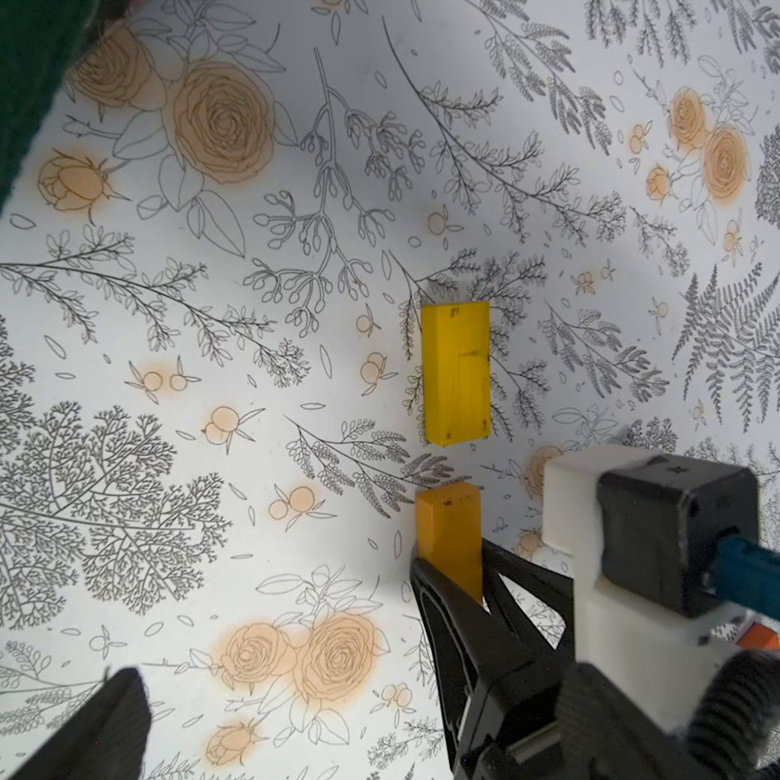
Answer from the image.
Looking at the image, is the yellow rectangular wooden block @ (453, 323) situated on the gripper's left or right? Right.
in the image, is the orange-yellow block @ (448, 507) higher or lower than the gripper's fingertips Higher.
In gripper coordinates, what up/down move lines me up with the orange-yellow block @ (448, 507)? Down by 0.057 m.
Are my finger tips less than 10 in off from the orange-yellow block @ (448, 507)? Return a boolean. True
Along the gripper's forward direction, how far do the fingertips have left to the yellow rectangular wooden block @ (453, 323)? About 0.150 m.
